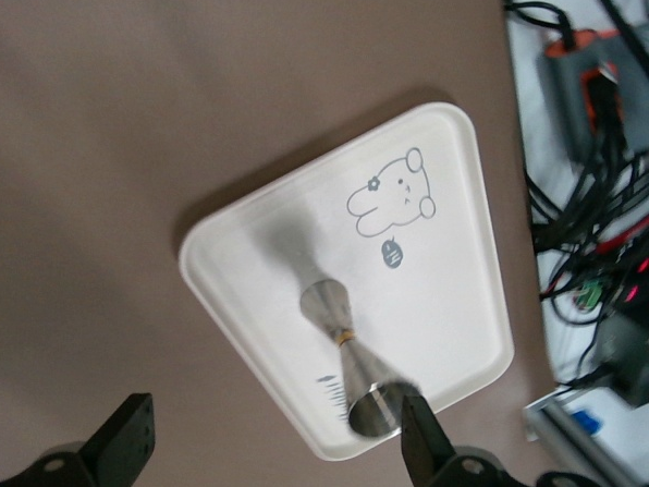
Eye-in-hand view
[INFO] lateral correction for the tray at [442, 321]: right 0.137 m
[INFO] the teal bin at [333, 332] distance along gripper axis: teal bin not found
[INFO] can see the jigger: yes
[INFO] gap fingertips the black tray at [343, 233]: not in view
